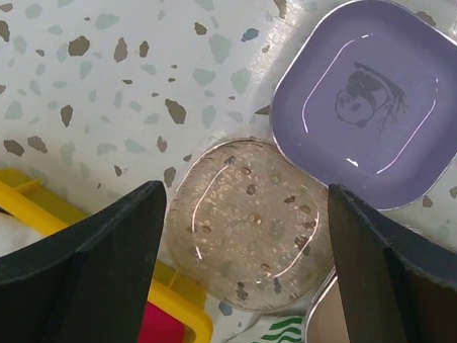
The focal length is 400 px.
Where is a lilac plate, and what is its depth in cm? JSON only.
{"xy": [378, 100], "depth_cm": 33.1}
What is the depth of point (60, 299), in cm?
7.1
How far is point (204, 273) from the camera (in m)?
0.36
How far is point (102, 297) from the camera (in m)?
0.09
